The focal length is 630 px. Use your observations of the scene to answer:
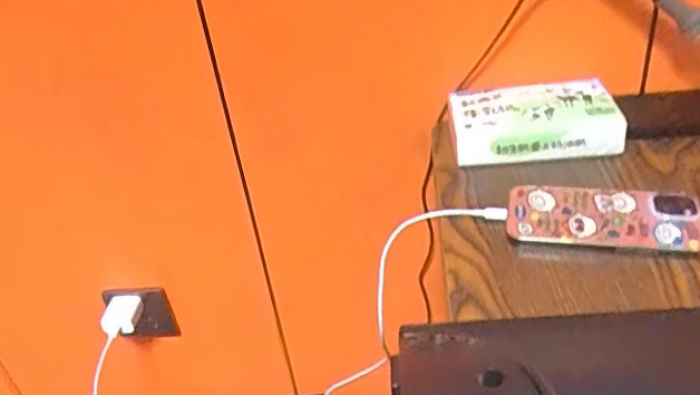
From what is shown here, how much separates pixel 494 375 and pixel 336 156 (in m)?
0.351

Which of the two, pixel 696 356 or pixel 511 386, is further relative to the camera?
pixel 696 356

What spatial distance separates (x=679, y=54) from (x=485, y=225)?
0.759 feet

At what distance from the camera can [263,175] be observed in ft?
2.098

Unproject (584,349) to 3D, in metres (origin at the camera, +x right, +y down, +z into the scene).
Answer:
(0.137, 0.089, 0.367)

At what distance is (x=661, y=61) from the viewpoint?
0.574 meters

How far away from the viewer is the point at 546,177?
55.2cm

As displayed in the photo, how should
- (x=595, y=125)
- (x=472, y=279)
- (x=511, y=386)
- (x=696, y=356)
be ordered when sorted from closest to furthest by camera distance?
(x=511, y=386), (x=696, y=356), (x=472, y=279), (x=595, y=125)

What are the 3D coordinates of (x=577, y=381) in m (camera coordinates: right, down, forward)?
(0.123, 0.099, 0.341)

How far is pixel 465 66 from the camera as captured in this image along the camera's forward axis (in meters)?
0.561

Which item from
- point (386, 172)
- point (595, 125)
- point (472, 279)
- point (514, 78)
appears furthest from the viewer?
point (386, 172)

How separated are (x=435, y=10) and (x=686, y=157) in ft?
0.824

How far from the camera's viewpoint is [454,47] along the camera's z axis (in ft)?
1.746

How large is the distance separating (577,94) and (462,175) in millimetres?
121

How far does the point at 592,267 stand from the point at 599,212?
4.9 cm

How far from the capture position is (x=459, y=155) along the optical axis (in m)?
0.545

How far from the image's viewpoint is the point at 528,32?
0.553 metres

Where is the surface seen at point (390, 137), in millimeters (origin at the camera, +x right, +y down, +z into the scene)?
(40, -59, 621)

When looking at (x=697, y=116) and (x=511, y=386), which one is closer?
(x=511, y=386)

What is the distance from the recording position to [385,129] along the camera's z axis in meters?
0.607

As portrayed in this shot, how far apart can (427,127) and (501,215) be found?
15.7 cm

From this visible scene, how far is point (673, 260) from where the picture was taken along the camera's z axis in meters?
0.442
